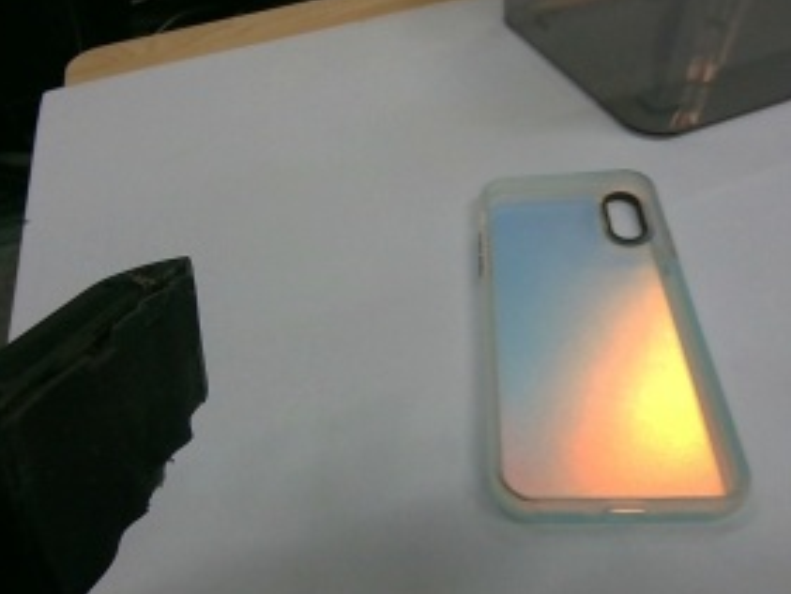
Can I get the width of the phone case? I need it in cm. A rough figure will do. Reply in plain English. The phone case is approximately 8 cm in width.
